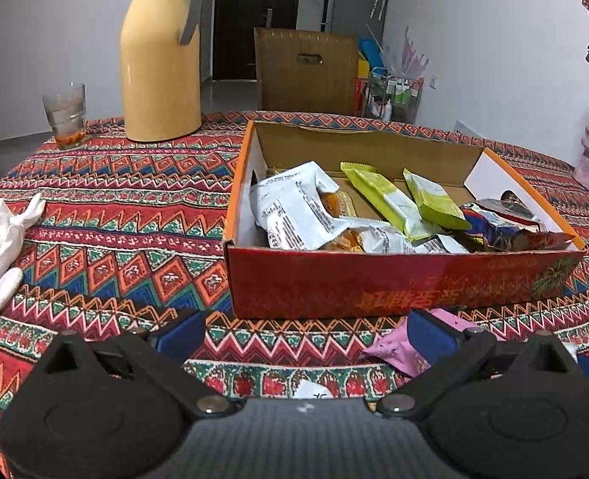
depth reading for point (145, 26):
35 centimeters
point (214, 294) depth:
24 centimeters
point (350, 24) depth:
237 centimeters
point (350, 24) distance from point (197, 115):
264 centimeters
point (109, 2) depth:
169 centimeters
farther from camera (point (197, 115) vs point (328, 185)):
Point (197, 115)
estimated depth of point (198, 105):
50 centimeters
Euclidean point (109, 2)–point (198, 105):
247 centimeters
